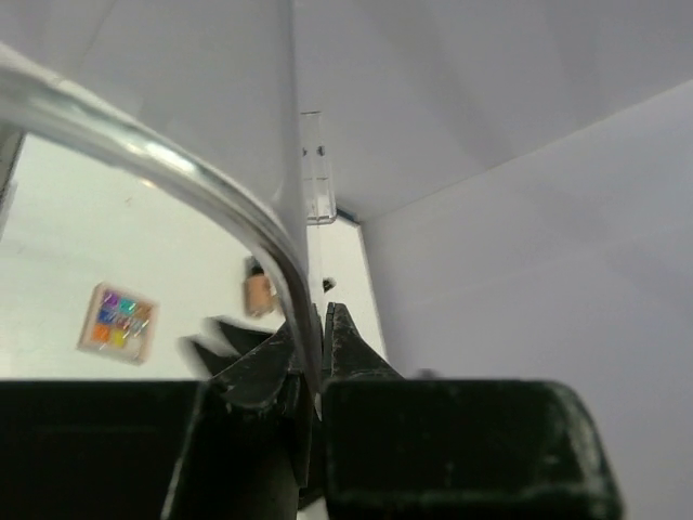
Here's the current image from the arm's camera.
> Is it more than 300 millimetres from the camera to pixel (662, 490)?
Yes.
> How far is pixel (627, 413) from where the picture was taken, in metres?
0.723 metres.
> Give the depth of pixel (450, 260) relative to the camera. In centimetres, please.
That's 96.2 centimetres.
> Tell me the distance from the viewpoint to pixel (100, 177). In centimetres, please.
Depth: 49.9 centimetres.
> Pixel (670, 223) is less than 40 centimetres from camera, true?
No.
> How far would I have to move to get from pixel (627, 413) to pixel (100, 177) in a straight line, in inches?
Close to 34.9 inches.
